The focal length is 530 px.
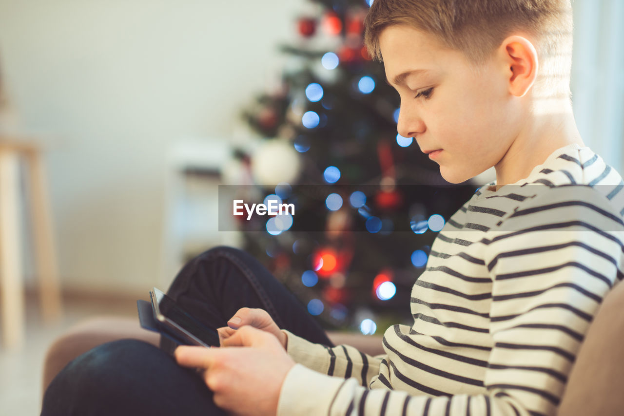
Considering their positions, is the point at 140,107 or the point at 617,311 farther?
the point at 140,107

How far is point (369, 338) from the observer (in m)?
0.76

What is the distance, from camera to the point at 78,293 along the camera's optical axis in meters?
2.83

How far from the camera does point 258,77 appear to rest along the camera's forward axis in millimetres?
2627

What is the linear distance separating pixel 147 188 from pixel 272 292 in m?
2.23

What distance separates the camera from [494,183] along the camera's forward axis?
0.62m

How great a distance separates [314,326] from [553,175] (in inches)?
14.1

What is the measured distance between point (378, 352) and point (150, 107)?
2315 mm

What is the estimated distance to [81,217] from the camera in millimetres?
2832

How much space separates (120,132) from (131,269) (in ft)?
2.35

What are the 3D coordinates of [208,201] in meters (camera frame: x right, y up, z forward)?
(-0.49, 0.03, 2.49)

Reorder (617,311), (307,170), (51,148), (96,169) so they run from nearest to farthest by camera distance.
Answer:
1. (617,311)
2. (307,170)
3. (51,148)
4. (96,169)

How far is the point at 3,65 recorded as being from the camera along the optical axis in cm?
284

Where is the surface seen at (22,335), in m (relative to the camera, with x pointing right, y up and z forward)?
(-1.15, -0.50, 2.10)

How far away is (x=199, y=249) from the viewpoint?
2.41 meters

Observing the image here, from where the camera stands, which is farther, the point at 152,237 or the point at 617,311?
the point at 152,237

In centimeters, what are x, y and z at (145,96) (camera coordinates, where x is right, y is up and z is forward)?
(-86, 57, 272)

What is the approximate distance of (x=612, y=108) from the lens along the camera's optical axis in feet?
6.52

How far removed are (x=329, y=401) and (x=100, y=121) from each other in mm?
2689

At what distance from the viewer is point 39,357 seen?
6.11ft

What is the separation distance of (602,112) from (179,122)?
190 centimetres

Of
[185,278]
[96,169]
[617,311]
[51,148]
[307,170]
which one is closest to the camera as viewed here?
[617,311]

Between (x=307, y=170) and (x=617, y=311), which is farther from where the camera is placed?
(x=307, y=170)
